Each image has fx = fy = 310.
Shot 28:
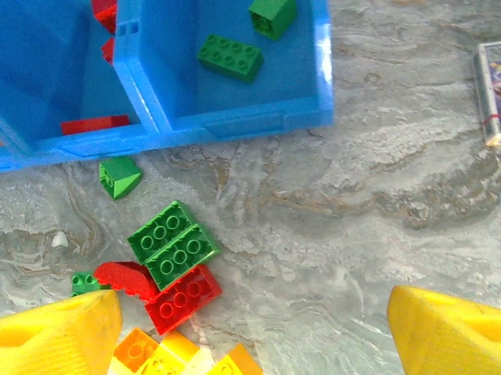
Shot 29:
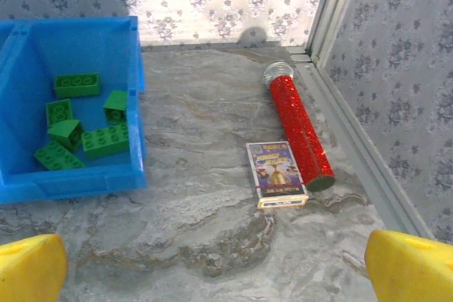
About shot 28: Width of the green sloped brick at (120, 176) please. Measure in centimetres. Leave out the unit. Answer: 4.5
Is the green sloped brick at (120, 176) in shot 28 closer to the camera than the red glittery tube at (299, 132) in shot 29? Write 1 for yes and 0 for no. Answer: 1
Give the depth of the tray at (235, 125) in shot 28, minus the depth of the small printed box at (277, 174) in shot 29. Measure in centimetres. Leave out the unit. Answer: -11.2
